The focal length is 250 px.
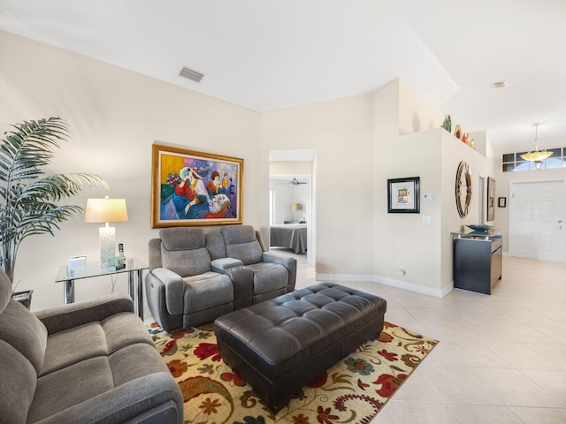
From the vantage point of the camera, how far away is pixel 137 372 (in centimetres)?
120

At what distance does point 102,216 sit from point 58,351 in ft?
4.25

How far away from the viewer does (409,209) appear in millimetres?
3721

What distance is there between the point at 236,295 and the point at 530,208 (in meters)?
7.63

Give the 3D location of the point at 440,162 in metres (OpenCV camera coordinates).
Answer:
(2.17, -0.69, 3.41)

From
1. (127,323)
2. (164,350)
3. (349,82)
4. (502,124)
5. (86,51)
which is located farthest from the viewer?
(502,124)

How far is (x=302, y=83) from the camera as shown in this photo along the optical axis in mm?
3611

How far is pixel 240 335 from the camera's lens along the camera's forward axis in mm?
1687

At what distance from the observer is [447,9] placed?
244cm

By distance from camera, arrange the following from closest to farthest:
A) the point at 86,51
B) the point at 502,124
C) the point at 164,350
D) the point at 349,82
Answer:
1. the point at 164,350
2. the point at 86,51
3. the point at 349,82
4. the point at 502,124

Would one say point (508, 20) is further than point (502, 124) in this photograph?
No

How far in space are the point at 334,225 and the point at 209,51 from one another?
306cm

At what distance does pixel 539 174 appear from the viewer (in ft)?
20.2

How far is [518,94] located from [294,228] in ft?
17.1

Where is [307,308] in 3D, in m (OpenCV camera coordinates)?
(0.20, 0.79, 2.03)

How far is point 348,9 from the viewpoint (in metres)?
2.35

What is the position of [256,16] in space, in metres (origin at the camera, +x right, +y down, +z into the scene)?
(-0.26, -1.86, 2.36)

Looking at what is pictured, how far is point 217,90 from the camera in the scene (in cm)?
362

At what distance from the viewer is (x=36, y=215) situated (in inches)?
86.5

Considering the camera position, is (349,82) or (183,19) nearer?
(183,19)

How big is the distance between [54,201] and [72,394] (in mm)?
2217

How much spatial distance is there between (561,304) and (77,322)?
5276mm

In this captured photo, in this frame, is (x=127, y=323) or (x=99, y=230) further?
(x=99, y=230)
